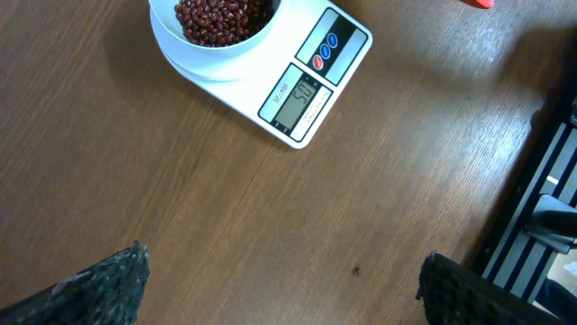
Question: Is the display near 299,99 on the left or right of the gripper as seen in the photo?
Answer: It's right for the display near 299,99.

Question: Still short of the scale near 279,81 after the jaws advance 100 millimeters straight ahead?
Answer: Yes.

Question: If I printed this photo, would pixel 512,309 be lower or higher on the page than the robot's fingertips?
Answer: Pixel 512,309 is lower in the photo.

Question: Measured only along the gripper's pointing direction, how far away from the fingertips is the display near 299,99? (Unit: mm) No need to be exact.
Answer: About 240 millimeters.

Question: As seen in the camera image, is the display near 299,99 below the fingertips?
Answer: No.

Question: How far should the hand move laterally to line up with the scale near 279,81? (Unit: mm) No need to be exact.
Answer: Approximately 10 millimeters to the left.

